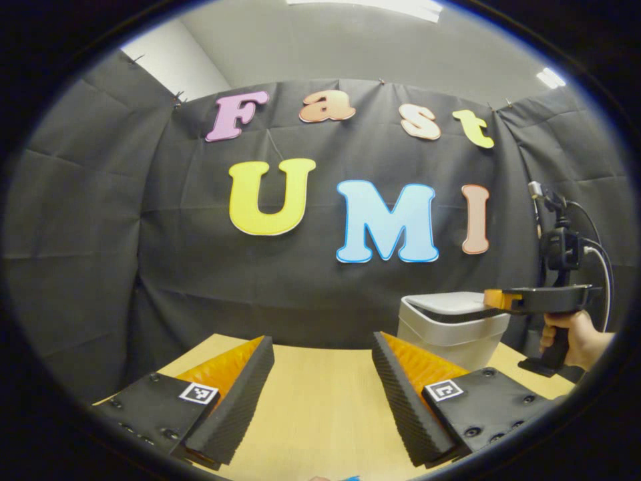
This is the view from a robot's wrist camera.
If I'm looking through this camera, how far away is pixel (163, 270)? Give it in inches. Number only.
30

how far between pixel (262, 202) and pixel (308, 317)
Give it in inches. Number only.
21

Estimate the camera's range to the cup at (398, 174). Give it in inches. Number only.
no cup in view

